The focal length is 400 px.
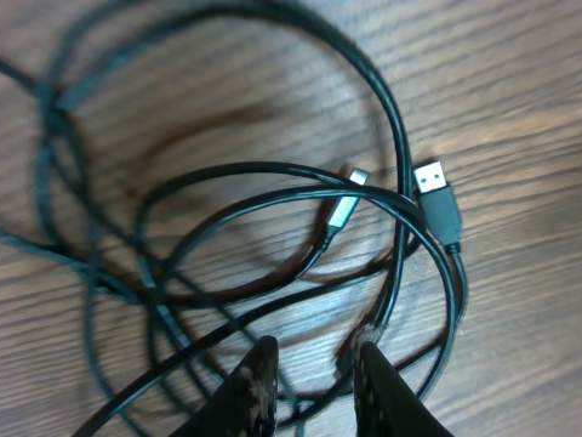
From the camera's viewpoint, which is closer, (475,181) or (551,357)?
(475,181)

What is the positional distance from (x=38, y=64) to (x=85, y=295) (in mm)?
101

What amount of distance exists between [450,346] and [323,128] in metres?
0.14

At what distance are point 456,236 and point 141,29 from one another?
162 millimetres

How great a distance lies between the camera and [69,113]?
0.16 meters

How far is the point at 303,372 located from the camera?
221mm

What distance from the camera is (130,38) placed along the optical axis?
0.15 metres

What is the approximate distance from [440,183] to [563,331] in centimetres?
13.6

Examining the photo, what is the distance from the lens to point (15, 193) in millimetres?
173

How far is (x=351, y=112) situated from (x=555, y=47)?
96mm

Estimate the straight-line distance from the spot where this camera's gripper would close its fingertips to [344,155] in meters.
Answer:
0.10

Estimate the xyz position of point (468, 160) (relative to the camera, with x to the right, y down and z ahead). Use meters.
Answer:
(0.085, -0.027, 0.181)

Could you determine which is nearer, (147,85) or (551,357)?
(147,85)

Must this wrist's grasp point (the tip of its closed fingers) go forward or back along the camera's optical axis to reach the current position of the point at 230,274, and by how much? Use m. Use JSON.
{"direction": "forward", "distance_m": 0.100}

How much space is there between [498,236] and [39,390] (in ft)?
0.82

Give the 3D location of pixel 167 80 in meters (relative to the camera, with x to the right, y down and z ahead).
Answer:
(-0.048, -0.055, 0.160)

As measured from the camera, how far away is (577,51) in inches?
6.50

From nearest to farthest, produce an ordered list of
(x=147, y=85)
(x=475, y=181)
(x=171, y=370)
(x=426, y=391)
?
(x=147, y=85) < (x=475, y=181) < (x=171, y=370) < (x=426, y=391)

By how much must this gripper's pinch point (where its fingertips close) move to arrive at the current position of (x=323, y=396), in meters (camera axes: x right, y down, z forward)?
(0.012, 0.069, 0.131)

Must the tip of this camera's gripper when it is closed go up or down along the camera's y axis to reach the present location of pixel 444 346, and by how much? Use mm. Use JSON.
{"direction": "down", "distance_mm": 39}

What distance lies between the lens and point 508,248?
200 millimetres

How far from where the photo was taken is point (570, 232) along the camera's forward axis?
200 mm

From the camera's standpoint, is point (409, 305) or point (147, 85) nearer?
point (147, 85)

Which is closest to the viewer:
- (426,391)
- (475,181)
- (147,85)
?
(147,85)

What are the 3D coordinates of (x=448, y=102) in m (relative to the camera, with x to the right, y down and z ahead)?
(0.070, -0.052, 0.170)

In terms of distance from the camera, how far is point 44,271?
18.7 centimetres

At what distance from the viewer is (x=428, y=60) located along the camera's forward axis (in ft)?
0.54
